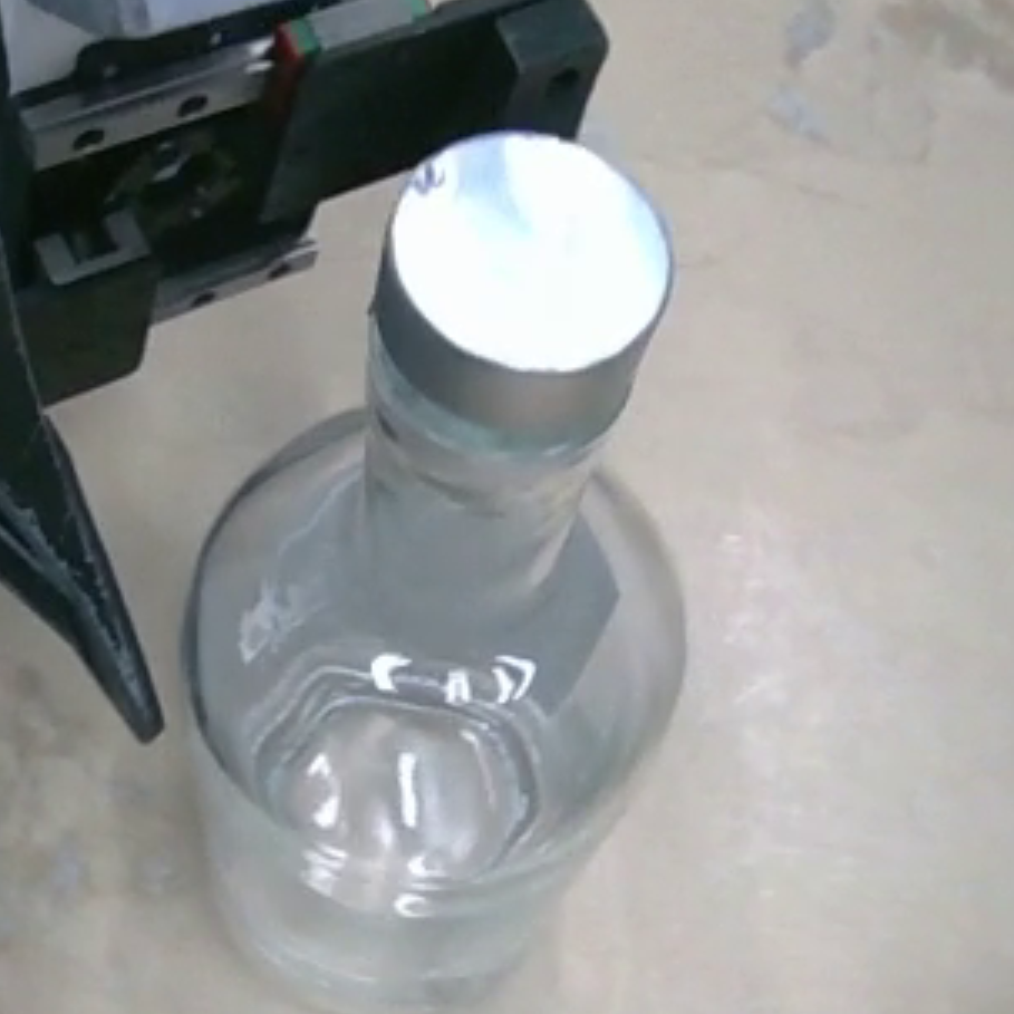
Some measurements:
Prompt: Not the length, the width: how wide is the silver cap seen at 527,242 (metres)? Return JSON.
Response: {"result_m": 0.031}

